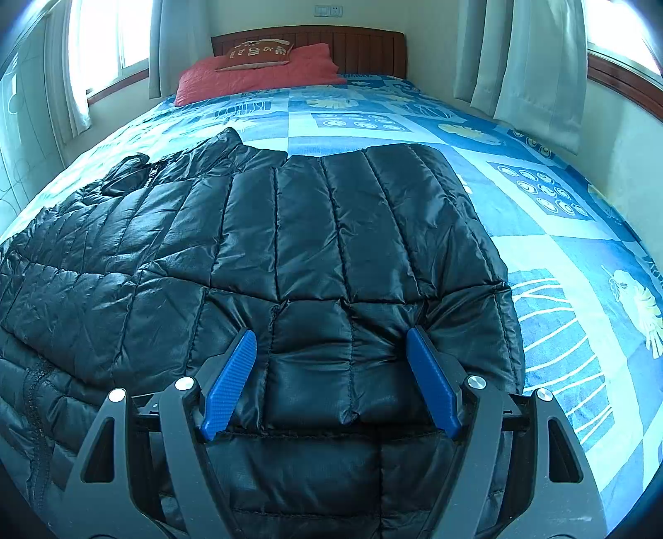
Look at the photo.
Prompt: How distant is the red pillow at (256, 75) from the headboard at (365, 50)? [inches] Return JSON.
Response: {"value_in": 28.3}

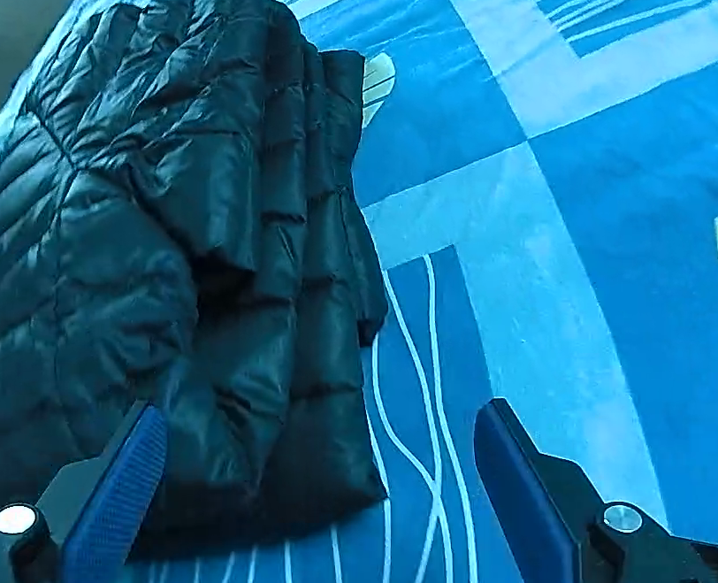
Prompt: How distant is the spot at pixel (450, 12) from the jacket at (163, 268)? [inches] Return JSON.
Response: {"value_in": 10.1}

